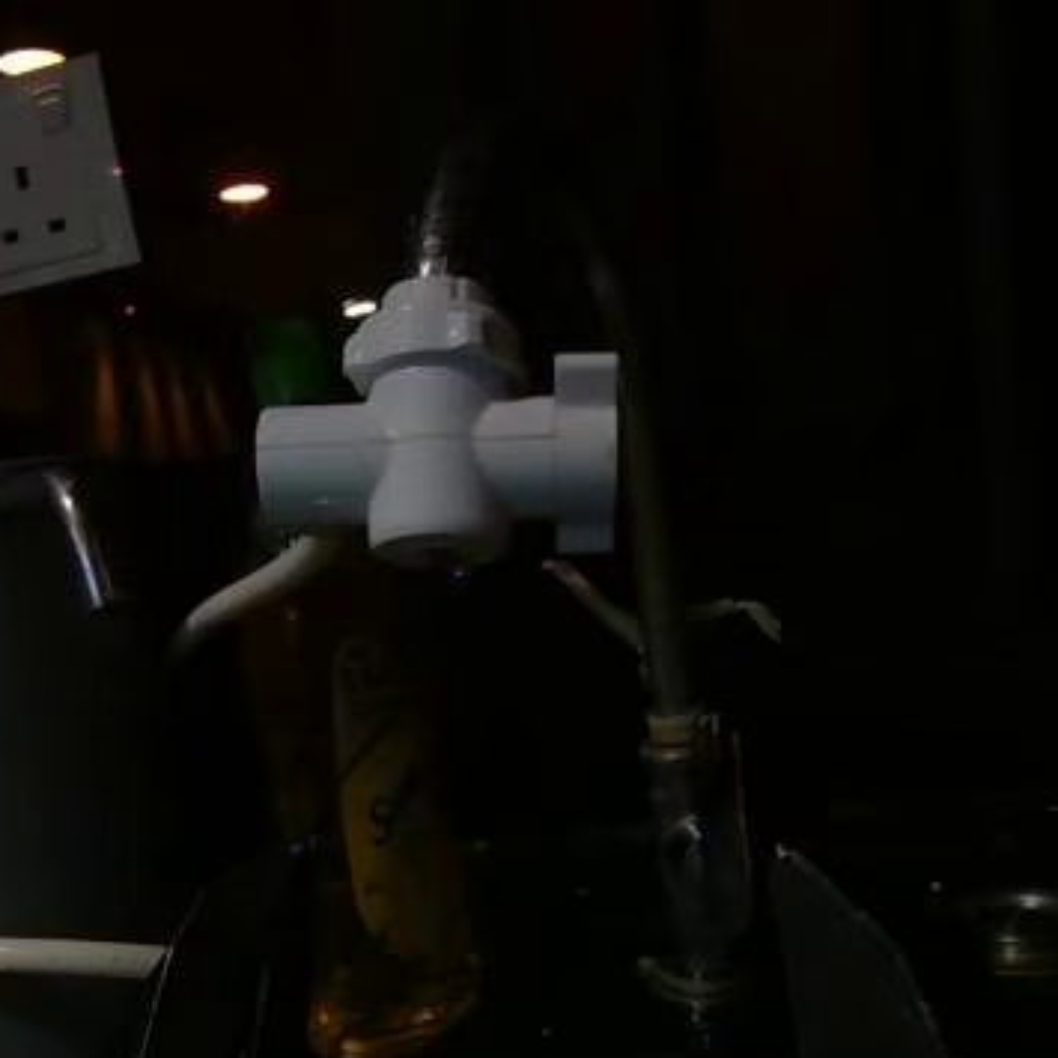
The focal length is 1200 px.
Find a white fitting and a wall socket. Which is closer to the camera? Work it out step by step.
White fitting: pixel (439, 466), depth: about 26.5 cm
Wall socket: pixel (34, 171), depth: about 50.0 cm
Comparison: 26.5 < 50.0
Answer: white fitting
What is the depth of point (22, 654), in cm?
42.1
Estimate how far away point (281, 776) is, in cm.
43.2
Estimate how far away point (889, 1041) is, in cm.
8.3
